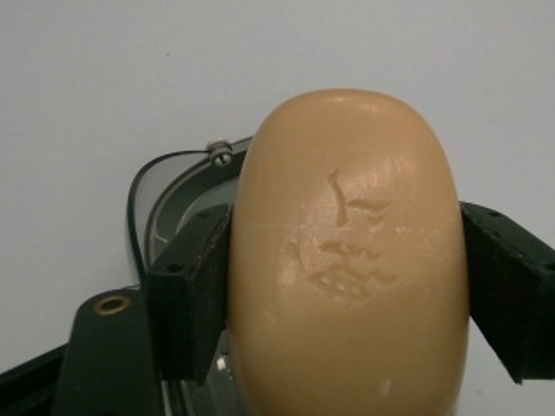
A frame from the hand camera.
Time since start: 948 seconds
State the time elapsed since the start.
948 seconds

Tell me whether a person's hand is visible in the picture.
No, there is no hand visible in the picture.

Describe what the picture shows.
A smooth, tan, rounded bar with characters engraved on it is held between two dark gripper jaws against a plain grey background.

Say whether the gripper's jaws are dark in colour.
Yes, they are dark.

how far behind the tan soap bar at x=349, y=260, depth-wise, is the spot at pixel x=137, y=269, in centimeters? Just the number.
9.6

